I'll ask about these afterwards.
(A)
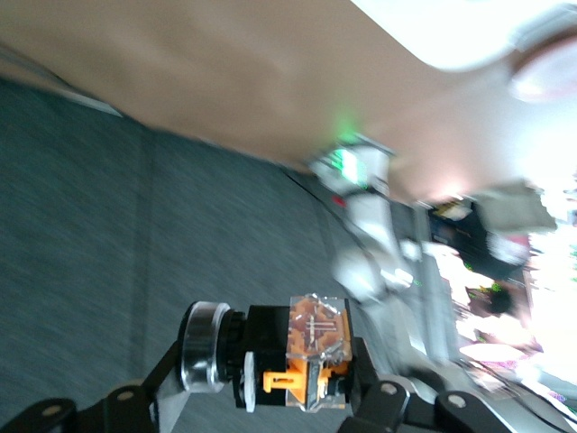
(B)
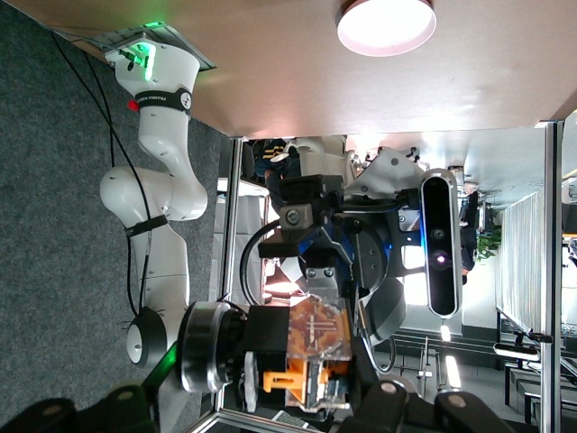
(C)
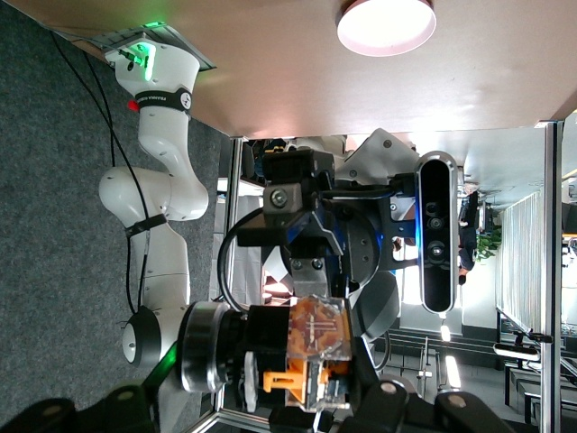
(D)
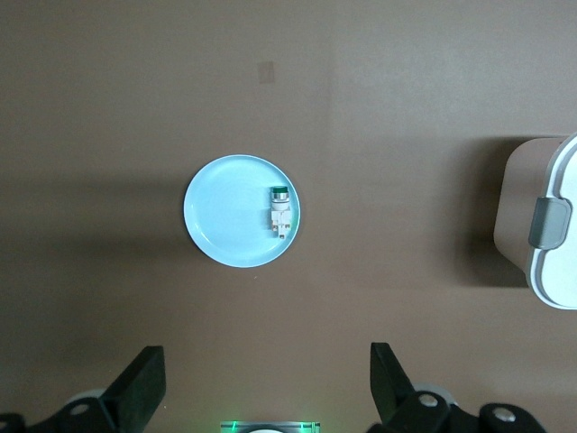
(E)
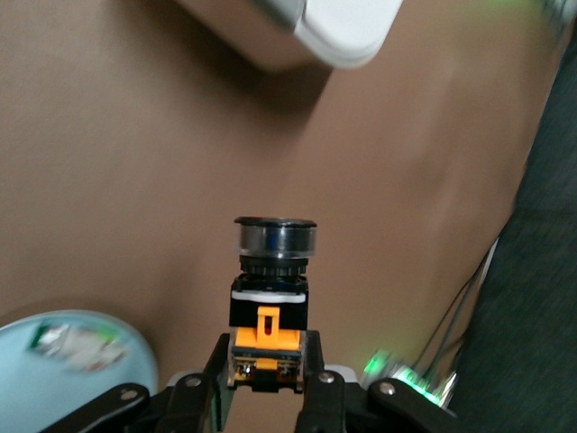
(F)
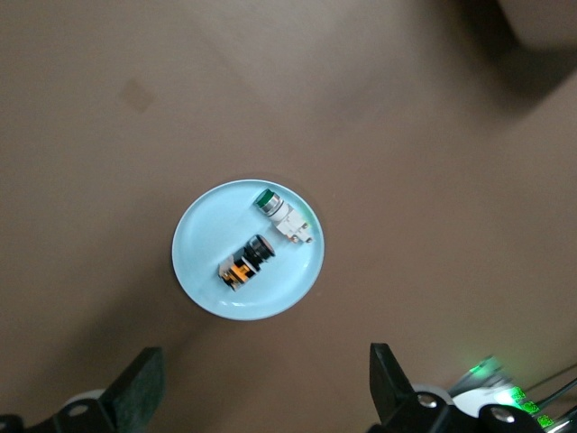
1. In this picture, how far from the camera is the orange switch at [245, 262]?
41.2 centimeters
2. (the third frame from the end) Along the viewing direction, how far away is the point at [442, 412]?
9.9 centimeters
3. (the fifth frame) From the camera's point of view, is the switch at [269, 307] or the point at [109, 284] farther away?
The point at [109, 284]
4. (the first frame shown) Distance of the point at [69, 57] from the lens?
61.4 centimeters
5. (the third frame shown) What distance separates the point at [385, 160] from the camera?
29.6 centimeters
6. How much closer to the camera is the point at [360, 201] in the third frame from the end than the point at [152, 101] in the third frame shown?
21.3 centimeters
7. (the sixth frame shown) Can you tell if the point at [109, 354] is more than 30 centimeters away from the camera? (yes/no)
Yes
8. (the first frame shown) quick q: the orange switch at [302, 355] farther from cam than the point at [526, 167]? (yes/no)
No
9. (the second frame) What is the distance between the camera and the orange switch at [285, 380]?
13.1 centimeters
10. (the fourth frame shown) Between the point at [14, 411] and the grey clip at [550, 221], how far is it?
96.0 centimeters
